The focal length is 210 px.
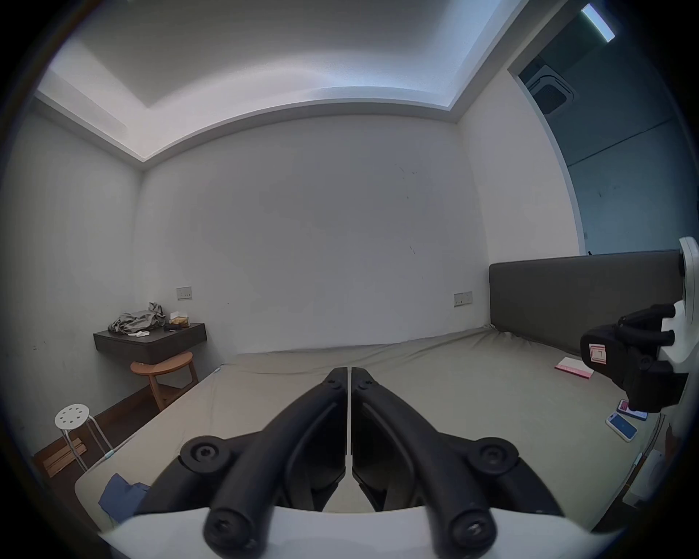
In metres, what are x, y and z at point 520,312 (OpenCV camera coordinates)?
(1.141, 0.218, 1.074)

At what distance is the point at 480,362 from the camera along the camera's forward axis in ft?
2.911

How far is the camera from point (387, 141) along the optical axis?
4.614 feet

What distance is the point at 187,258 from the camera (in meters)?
1.339

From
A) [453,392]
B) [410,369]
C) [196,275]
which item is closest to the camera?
[453,392]

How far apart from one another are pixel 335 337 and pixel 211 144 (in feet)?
6.556

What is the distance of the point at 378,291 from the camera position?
55.53 inches

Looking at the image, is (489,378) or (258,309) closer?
(489,378)

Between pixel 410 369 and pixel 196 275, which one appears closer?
pixel 410 369

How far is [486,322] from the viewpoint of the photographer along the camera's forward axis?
1453mm

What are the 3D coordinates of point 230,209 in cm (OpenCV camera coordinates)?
(-90.9, -53.9, 135.2)

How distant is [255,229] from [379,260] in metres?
0.916

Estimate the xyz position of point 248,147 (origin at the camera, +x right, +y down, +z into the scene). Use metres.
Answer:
(-0.841, -1.105, 1.351)

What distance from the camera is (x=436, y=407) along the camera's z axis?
628 millimetres

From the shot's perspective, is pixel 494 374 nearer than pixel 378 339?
Yes

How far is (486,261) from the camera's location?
1.447 metres

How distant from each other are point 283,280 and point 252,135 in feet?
4.220

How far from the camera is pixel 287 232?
1.377 meters

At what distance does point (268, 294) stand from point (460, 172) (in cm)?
181.1

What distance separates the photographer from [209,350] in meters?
1.358

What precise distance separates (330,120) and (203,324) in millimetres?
1950

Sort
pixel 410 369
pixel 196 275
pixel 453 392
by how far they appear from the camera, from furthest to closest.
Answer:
pixel 196 275 → pixel 410 369 → pixel 453 392

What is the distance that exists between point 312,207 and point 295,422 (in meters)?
1.457
